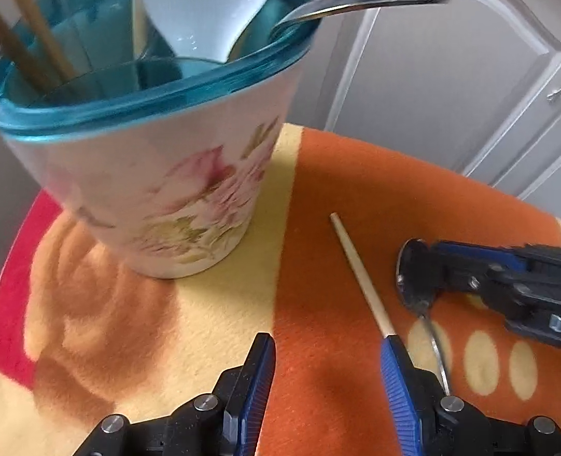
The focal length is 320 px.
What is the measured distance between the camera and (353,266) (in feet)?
0.569

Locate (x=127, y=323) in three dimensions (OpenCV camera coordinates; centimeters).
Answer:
(-7.9, 4.5, 14.4)

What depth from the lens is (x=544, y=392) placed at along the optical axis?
14.2 cm

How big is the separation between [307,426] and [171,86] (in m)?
0.144

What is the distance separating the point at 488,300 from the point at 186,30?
17.2 cm

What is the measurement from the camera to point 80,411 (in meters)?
0.117

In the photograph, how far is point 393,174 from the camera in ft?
0.718

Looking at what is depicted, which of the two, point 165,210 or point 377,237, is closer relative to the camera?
point 165,210

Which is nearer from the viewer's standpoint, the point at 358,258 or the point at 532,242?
the point at 358,258

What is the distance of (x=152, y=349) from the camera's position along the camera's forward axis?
0.140 m

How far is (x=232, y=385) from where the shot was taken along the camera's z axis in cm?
8.6

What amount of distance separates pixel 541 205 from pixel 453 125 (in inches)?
13.00

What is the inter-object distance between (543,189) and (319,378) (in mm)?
675

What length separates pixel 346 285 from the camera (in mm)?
169

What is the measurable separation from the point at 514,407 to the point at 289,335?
0.153m

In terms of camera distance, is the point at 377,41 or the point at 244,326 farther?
the point at 377,41

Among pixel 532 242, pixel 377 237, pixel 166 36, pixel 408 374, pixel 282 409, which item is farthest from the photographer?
pixel 532 242

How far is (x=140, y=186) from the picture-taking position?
0.268 feet

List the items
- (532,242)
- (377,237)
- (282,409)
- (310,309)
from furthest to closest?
(532,242), (377,237), (310,309), (282,409)

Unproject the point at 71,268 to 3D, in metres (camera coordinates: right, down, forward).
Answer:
(-0.122, 0.019, 0.155)

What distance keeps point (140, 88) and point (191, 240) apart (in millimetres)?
63

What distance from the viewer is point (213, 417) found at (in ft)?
0.233

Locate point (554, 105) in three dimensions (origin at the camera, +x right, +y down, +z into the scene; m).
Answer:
(0.437, -0.227, 0.357)
